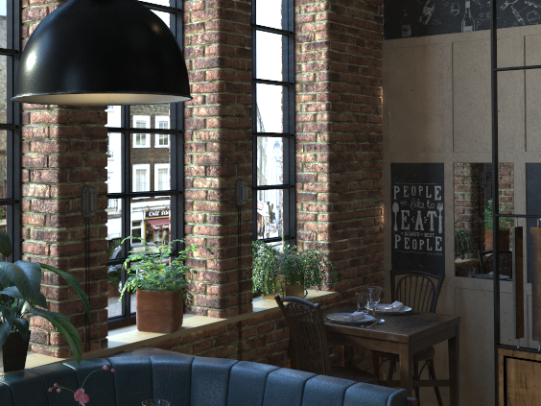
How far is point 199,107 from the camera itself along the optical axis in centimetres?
468

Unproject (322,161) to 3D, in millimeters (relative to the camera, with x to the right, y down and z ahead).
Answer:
(332, -273, 5695)

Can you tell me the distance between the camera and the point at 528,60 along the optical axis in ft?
19.0

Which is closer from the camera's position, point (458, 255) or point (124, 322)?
point (124, 322)

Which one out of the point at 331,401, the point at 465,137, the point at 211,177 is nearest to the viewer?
the point at 331,401

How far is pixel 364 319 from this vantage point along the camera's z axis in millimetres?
5262

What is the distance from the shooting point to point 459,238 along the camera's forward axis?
608 centimetres

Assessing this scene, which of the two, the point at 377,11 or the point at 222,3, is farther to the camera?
the point at 377,11

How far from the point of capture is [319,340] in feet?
15.8

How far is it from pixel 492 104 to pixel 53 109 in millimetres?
2005

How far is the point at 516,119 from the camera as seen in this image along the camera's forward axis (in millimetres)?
5838

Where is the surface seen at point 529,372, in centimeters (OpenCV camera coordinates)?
(112, 74, 411)

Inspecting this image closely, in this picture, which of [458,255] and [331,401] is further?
[458,255]

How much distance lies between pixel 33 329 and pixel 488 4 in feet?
12.5

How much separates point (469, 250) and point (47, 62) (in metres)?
4.36

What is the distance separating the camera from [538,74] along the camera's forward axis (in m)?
5.76

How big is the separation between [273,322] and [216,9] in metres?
1.86

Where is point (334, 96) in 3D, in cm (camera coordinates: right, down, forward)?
(41, -70, 569)

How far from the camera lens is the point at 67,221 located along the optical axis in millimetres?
3648

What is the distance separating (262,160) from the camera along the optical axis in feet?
18.1

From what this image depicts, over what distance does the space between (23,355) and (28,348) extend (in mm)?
379

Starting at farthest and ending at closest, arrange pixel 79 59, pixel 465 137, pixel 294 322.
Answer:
pixel 465 137 > pixel 294 322 > pixel 79 59

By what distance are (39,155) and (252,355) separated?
6.23 feet
